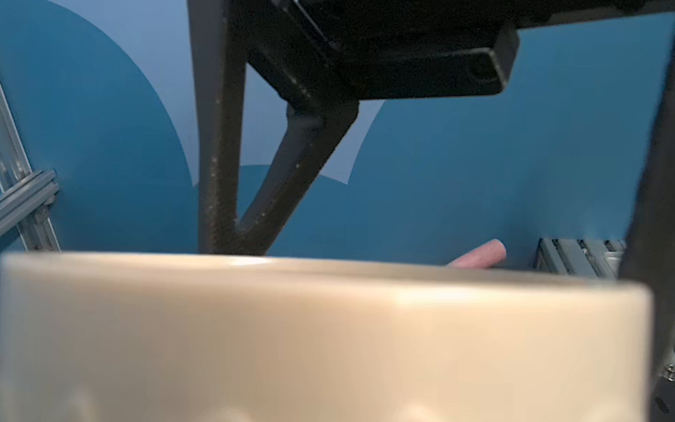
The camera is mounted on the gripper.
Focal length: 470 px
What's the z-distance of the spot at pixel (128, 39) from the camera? 52.6 cm.
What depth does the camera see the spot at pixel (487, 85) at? 14.1 cm.
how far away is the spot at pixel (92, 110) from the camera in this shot 56.1 cm.
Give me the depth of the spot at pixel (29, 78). 54.6 cm.
